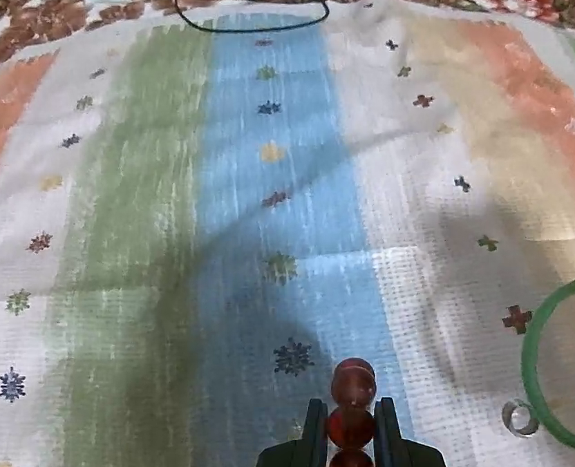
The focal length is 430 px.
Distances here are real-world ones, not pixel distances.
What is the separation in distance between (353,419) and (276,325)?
0.141m

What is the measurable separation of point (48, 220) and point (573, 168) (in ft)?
1.498

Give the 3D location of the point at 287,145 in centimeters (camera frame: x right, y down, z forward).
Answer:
(-0.1, -7.2, 34.2)

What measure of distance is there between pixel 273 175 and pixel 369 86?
149 mm

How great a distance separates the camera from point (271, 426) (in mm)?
209

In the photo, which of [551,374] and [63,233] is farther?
[63,233]

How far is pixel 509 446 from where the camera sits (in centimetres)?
18.7

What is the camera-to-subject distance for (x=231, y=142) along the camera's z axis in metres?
0.346

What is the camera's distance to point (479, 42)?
47.3 cm

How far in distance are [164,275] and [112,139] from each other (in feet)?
0.536

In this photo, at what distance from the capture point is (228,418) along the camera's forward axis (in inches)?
8.35

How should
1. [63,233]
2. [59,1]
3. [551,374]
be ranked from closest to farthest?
[551,374]
[63,233]
[59,1]

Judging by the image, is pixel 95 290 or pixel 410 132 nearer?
pixel 95 290

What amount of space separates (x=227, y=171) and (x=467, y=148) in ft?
0.646

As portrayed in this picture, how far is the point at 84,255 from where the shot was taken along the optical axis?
0.282m

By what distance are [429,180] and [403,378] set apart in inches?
6.05

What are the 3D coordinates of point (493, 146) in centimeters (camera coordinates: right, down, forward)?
(17.6, -8.2, 33.8)

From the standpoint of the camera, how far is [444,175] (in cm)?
30.8

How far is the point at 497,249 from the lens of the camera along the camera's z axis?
26.8 centimetres

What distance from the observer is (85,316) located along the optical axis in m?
0.252

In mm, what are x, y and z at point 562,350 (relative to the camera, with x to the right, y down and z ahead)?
(173, 69, 220)

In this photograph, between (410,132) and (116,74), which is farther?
(116,74)

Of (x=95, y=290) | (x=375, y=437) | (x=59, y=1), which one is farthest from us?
(x=59, y=1)
